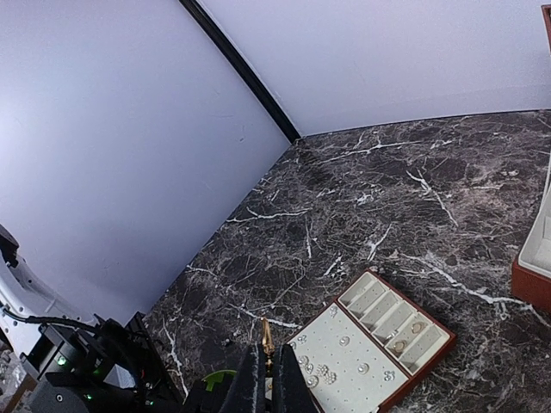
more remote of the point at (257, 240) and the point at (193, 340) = the point at (257, 240)
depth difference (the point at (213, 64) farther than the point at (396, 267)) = 439 mm
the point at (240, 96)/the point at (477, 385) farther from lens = the point at (240, 96)
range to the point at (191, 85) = 771 mm
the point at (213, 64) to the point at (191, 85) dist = 101 mm
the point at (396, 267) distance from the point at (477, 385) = 192 mm
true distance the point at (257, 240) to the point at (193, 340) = 247 mm
